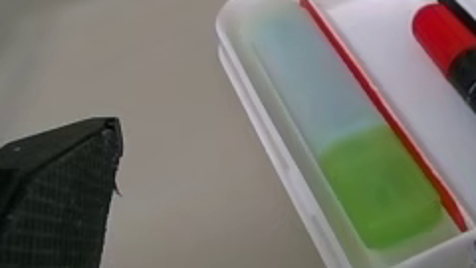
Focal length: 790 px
How wide should I open the fingers to get around the stubby pale green highlighter near (383, 191) (millimetres)? -> I'd estimate 25 millimetres.
What is the distance between the camera and the stubby pale green highlighter near (383, 191) (millimetres)? -> Looks like 232 millimetres.
